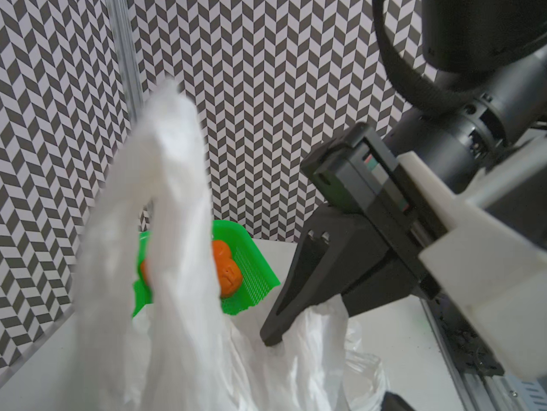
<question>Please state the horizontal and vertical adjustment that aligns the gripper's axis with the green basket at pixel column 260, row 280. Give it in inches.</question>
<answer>The in-plane displacement from the gripper axis to the green basket at pixel column 260, row 280 amounts to 1.0 inches to the right and 8.5 inches down.</answer>
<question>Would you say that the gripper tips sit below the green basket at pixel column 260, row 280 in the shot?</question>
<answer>Yes.</answer>
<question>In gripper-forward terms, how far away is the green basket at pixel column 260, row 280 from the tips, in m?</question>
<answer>For the fingertips to be even with the green basket at pixel column 260, row 280, the arm must advance 0.380 metres.</answer>
